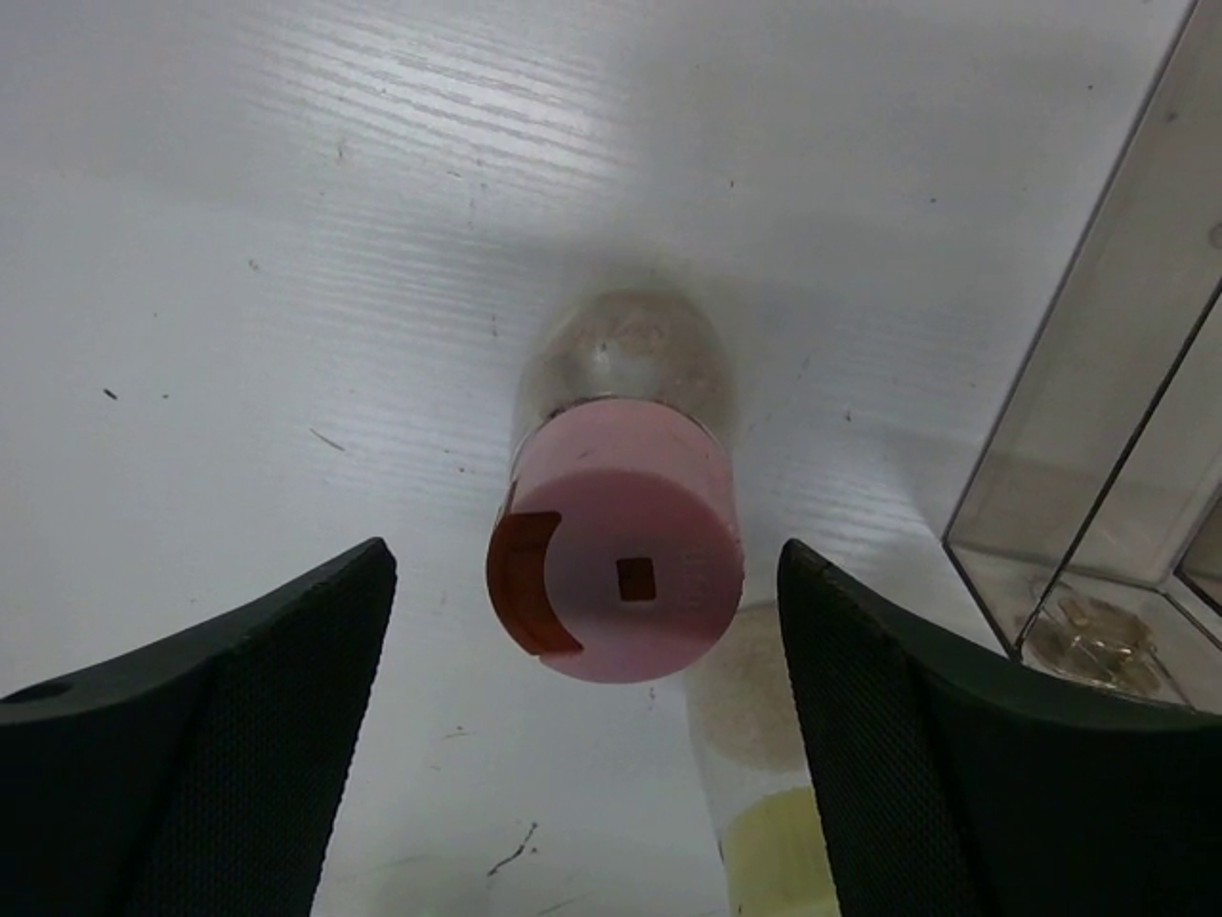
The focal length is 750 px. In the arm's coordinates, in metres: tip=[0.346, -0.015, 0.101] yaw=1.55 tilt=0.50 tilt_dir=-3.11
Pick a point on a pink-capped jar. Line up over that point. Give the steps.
Pink-capped jar: at (613, 549)
Going straight down, the gripper lands at: (580, 549)
Offset right in the image ≈ 0.007 m
Offset up in the image ≈ 0.009 m
Image right, in the arm's axes = (cos(yaw), sin(yaw)) = (cos(1.55), sin(1.55)) = (0.021, 1.000)
Image up, in the arm's axes = (-sin(yaw), cos(yaw)) = (-1.000, 0.021)
Move = offset right * image right + offset up * image up = 0.007 * (0.021, 1.000) + 0.009 * (-1.000, 0.021) = (-0.009, 0.007) m
Target = tip + move = (0.346, -0.015) + (-0.009, 0.007) = (0.337, -0.008) m
Length of the move = sqrt((-0.009)^2 + 0.007^2) = 0.011 m
Lined up to begin with (within 0.02 m)? 0.011 < 0.02, so yes
